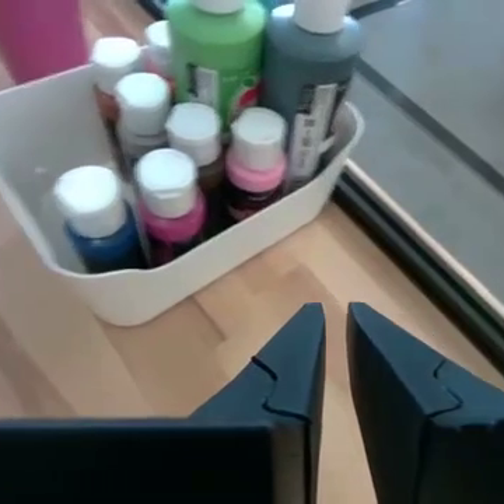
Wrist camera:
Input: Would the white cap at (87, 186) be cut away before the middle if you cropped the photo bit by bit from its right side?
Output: No.
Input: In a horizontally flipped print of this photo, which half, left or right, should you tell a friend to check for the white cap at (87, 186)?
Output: Right.
